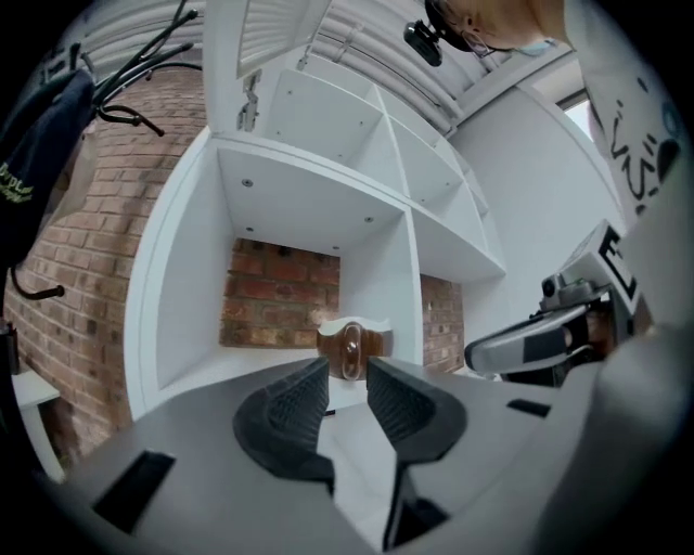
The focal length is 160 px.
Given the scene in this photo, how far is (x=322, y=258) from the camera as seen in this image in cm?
48.5

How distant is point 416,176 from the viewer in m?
0.52

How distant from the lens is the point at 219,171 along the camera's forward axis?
0.470 feet

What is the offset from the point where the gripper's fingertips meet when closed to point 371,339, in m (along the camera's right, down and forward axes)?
(0.016, 0.011, 0.050)

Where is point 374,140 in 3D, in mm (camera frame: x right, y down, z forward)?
(69, -349, 346)

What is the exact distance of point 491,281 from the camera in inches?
24.58

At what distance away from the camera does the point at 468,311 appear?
707 mm

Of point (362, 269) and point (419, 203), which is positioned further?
point (419, 203)

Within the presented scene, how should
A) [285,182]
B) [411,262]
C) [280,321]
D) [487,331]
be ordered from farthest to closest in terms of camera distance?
[487,331] → [280,321] → [411,262] → [285,182]

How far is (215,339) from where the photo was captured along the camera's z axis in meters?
0.24

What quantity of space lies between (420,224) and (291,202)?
0.23 m

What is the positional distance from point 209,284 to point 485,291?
969 mm

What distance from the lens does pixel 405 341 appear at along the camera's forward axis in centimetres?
20.2

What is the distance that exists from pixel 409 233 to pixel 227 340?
44.3 centimetres

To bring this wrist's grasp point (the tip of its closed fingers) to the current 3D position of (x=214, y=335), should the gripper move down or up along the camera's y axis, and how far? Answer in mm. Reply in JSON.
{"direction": "down", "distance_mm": 48}

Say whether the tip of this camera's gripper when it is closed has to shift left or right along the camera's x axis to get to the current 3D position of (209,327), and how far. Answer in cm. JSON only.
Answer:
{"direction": "left", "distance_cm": 22.4}

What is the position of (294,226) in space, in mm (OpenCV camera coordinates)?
(-95, -90, 277)

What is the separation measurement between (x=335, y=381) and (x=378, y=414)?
3.38 inches

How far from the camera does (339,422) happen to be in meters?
0.30

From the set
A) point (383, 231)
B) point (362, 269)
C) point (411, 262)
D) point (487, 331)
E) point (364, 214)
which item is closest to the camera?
point (411, 262)

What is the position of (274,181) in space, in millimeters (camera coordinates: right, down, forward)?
(-89, -117, 175)

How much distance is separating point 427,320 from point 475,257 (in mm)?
356

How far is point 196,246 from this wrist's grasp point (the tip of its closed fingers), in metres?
0.19

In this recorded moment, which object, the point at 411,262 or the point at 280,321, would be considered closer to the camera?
the point at 411,262

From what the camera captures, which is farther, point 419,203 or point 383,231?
point 419,203

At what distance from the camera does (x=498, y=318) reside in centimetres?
57.9

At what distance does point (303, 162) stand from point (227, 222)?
16.7cm
